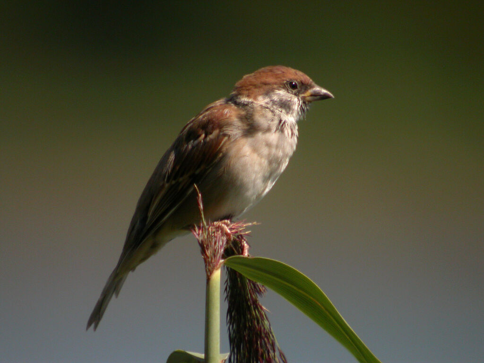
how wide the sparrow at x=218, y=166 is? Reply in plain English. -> Close to 0.040m.
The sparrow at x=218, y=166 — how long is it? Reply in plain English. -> Approximately 0.132m.
